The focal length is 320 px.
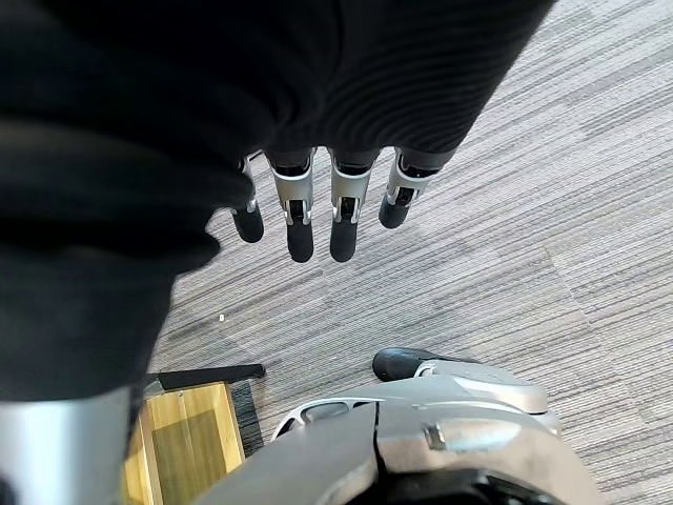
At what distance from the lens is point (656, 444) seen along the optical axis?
1.330ft

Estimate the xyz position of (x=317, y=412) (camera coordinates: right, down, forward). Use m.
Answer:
(-0.003, 0.046, 0.099)

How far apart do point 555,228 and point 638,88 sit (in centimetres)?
26.2

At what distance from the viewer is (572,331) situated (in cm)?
46.2

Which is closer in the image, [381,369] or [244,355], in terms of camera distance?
[381,369]

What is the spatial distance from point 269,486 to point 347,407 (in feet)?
0.102

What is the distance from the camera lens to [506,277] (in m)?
0.506

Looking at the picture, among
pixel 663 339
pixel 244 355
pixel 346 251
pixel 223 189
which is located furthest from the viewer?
pixel 244 355

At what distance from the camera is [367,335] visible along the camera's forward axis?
1.857 ft

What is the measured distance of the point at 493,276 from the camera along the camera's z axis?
0.512 m

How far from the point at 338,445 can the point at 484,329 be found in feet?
1.648

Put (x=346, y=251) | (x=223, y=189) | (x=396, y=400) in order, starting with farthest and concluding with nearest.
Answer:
(x=346, y=251) → (x=396, y=400) → (x=223, y=189)

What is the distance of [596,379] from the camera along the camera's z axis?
44.3 centimetres

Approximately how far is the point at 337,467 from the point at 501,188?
0.579 metres

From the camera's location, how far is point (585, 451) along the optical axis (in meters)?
0.432

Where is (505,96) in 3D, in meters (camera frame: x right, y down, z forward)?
(0.314, -0.299, 0.558)

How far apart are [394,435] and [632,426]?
56.5cm

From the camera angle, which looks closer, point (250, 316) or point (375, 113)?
point (375, 113)

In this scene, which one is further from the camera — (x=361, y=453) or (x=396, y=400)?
(x=396, y=400)

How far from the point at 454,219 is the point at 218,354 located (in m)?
0.533

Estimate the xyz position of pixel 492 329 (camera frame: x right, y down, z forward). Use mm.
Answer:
(260, 101, 499)

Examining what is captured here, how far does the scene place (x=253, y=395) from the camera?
2.025 ft

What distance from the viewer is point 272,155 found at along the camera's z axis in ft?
0.310
